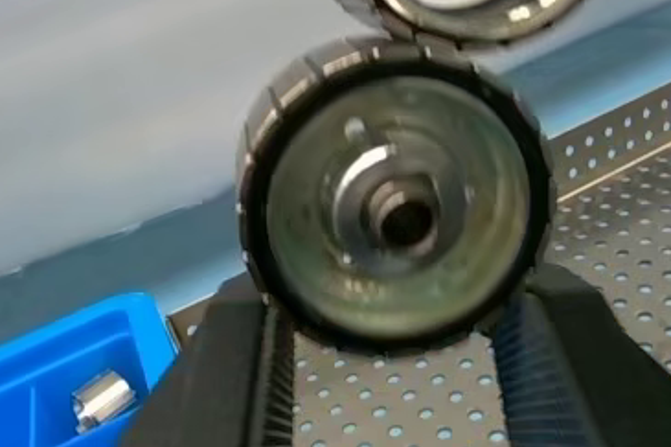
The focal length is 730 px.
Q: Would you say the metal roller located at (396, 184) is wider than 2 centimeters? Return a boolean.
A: true
